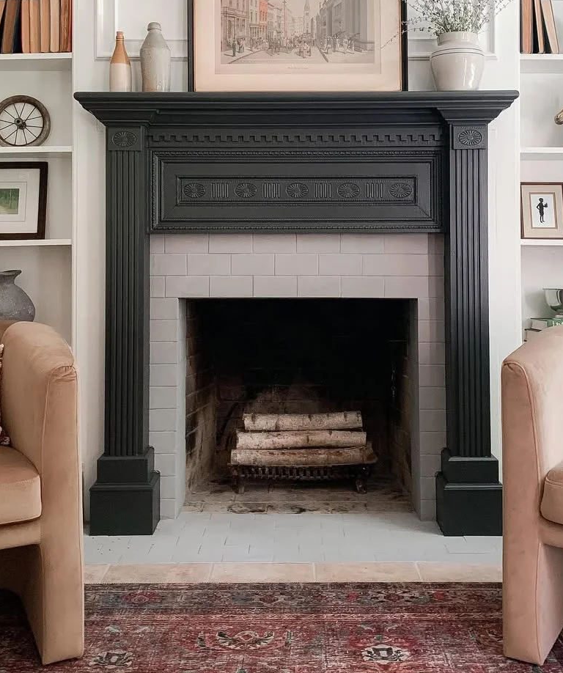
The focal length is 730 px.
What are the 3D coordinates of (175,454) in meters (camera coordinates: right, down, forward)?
(-0.42, 0.46, 2.97)

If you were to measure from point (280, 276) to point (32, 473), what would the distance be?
1.36 m

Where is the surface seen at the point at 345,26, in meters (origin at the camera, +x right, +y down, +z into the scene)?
(0.25, -1.23, 2.83)

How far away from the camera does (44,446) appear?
5.91 feet

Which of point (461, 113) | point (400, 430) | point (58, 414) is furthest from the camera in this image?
point (400, 430)

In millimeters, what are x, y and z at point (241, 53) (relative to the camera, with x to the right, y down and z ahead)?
(-159, -1125, 2844)

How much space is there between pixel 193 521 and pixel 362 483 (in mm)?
794

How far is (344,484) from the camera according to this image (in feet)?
11.2

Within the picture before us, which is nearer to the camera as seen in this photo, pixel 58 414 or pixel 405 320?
pixel 58 414

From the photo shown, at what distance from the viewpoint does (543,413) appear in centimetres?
180

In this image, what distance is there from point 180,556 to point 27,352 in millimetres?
968

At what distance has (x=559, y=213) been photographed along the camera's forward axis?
124 inches

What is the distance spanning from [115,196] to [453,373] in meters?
1.47

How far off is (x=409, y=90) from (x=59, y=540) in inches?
81.3

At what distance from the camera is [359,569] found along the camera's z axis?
2431 millimetres

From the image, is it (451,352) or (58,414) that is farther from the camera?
(451,352)

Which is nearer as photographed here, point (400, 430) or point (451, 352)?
point (451, 352)

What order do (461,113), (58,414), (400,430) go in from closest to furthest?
(58,414), (461,113), (400,430)

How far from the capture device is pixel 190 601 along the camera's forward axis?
2.20 meters

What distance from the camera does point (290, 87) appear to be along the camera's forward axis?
283 cm

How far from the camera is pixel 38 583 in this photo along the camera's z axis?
1.87m

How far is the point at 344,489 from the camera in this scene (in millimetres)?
3348

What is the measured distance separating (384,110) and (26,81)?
1583mm
